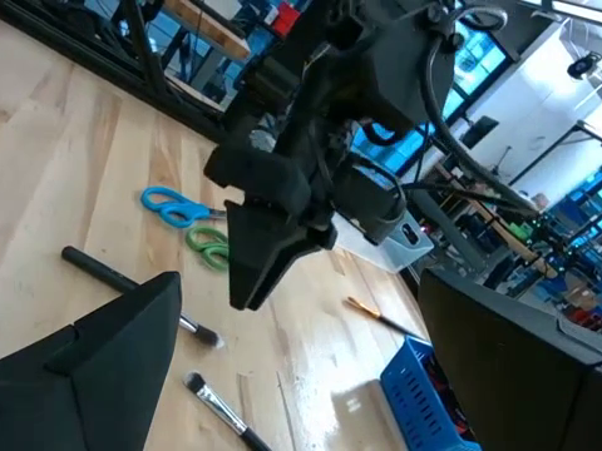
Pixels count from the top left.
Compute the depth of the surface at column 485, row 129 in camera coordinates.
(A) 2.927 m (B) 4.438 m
(B)
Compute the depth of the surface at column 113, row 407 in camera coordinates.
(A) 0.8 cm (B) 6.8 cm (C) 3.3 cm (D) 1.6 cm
(B)
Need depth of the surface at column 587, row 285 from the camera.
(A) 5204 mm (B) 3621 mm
(B)
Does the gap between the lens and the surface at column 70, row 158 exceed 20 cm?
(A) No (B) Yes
(B)
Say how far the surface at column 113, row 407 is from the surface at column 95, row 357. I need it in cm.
1.2 cm.
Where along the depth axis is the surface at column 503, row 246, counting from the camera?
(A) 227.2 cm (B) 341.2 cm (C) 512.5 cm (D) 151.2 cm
(B)
